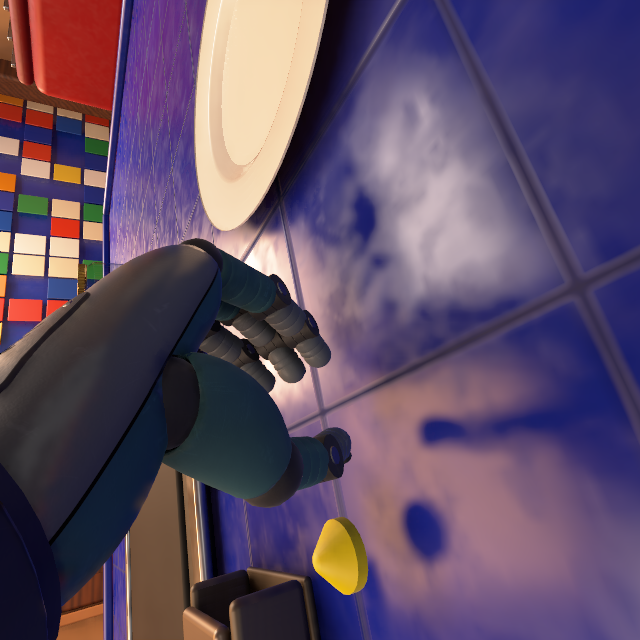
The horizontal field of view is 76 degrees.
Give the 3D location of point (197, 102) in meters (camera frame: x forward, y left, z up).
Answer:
(0.460, 0.137, 0.243)

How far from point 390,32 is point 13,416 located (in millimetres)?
221

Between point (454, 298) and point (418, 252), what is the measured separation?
2.9 centimetres

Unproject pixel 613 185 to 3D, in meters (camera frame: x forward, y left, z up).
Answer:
(0.115, -0.082, 0.038)

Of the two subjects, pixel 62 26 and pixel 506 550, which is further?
pixel 62 26

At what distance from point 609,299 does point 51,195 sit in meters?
4.526

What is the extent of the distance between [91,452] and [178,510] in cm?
49.3

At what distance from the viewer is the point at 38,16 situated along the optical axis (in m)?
1.537

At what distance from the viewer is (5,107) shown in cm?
381.2

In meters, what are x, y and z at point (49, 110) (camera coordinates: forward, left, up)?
(4.016, 2.640, 2.044)

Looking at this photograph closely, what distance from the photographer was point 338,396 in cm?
23.4

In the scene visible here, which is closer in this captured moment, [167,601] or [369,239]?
[369,239]

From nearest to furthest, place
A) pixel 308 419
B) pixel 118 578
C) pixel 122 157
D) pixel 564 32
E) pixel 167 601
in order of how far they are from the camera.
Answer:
1. pixel 564 32
2. pixel 308 419
3. pixel 167 601
4. pixel 118 578
5. pixel 122 157

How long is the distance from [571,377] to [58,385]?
0.133 metres

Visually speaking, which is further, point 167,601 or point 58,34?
point 58,34

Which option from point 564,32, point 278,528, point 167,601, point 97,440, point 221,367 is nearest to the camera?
point 97,440

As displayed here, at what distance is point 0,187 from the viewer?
349.1 cm

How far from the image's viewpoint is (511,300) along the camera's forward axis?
142 mm

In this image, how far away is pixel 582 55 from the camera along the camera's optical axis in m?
0.123

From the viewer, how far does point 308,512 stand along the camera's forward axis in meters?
0.261

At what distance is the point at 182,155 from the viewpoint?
606 mm

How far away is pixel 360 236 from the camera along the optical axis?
0.218 meters

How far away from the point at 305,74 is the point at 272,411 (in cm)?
21.0
